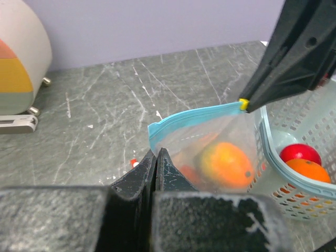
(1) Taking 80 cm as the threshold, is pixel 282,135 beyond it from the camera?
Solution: No
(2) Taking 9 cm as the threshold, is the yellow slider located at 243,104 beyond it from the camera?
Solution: Yes
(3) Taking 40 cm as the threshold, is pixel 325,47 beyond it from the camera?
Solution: No
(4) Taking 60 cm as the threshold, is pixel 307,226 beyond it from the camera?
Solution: No
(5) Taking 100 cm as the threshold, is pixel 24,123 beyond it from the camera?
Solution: No
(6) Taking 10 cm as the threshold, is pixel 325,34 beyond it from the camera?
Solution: Yes
